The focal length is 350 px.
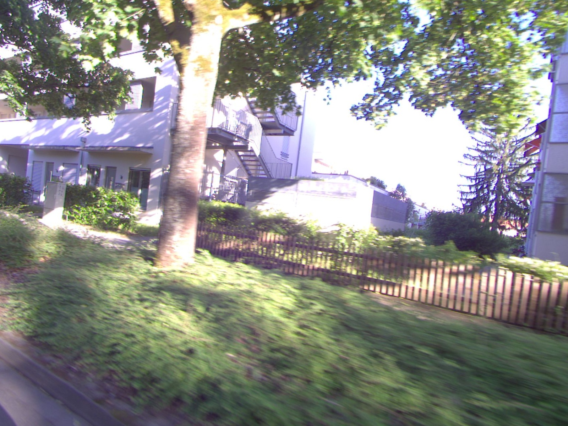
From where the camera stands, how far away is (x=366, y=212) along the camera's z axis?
39.3 feet

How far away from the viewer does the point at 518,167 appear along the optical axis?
4660 cm

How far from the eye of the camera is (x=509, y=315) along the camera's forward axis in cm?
625

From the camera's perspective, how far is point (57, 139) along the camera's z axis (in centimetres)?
2158

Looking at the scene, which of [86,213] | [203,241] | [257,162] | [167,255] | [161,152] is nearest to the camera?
[167,255]

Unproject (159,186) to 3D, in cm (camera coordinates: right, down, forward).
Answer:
(-572, -117, 1626)

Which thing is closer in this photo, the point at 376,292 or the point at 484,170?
the point at 376,292

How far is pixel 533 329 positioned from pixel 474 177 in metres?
53.2

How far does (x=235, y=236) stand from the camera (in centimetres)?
884

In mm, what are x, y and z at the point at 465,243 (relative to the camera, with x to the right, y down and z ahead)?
(12225, 1968, 23367)

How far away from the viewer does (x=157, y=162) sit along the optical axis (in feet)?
53.8

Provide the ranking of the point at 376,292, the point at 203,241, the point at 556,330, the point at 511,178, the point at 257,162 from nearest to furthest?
the point at 556,330 → the point at 376,292 → the point at 203,241 → the point at 257,162 → the point at 511,178

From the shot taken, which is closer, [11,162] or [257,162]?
[257,162]

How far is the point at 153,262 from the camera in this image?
15.6 ft

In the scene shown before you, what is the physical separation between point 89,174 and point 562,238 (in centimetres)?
2205

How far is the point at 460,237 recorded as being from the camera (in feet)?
74.8

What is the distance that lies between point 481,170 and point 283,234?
52.8 meters

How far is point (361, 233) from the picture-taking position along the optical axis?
1081 cm

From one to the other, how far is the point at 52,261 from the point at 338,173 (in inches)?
1791

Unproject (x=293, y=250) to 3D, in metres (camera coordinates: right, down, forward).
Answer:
(0.22, 0.82, 7.89)

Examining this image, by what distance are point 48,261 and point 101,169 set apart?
14.3 m

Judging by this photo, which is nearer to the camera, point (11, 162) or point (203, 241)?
point (203, 241)

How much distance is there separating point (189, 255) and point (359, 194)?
7768 millimetres
